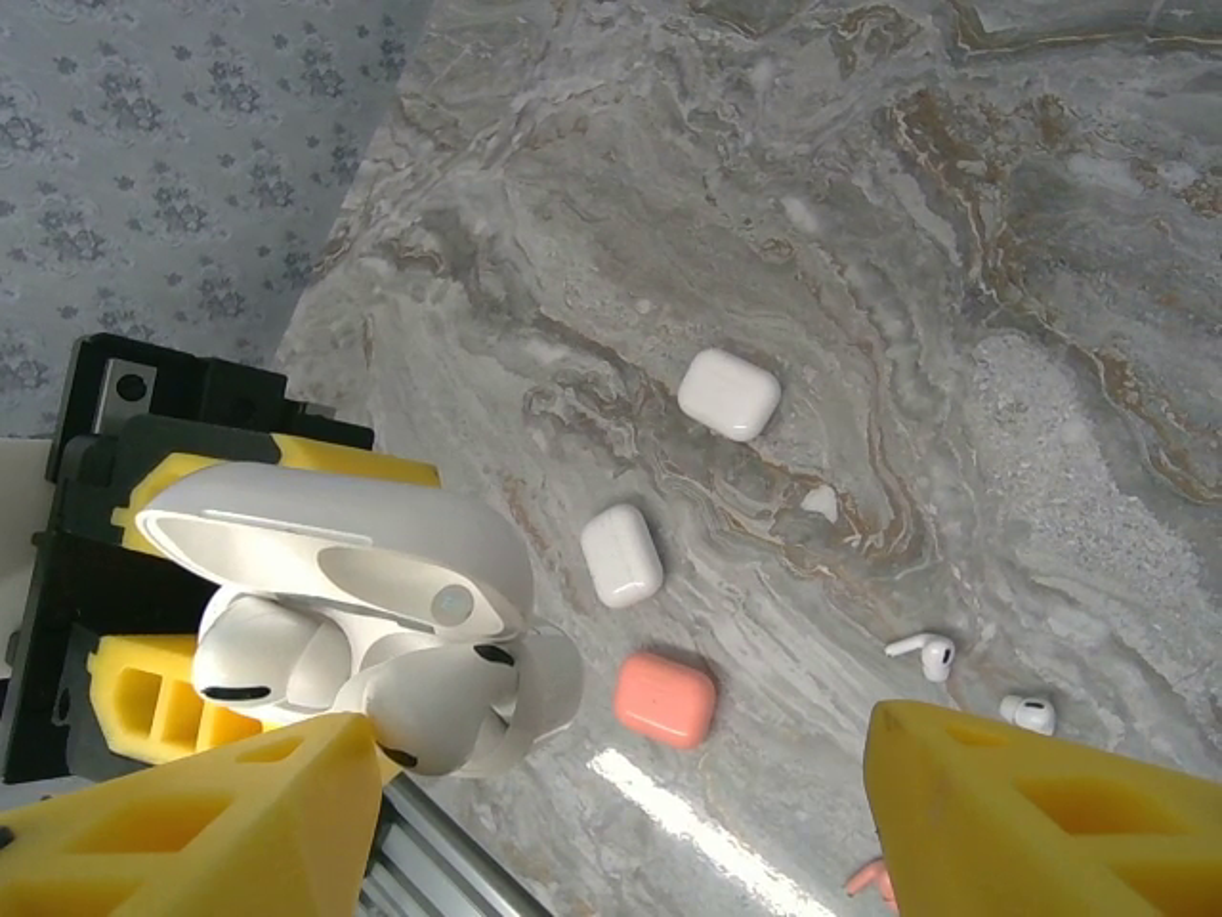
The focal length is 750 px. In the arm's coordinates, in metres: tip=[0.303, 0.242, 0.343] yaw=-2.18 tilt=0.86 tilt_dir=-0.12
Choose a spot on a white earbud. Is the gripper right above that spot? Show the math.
White earbud: pixel (1037, 711)
Spot straight below the gripper: (941, 692)
Offset right in the image ≈ 0.042 m
Offset up in the image ≈ -0.009 m
Image right, in the arm's axes = (cos(yaw), sin(yaw)) = (cos(-2.18), sin(-2.18)) = (-0.572, -0.820)
Image up, in the arm's axes = (-sin(yaw), cos(yaw)) = (0.820, -0.572)
Move = offset right · image right + offset up · image up = 0.042 · (-0.572, -0.820) + (-0.009) · (0.820, -0.572) = (-0.031, -0.029) m
New position = tip + move = (0.303, 0.242) + (-0.031, -0.029) = (0.272, 0.213) m
Length of the move = √((-0.031)² + (-0.029)²) = 0.042 m
Lined up (within 0.02 m)? 0.042 ≥ 0.02, so no
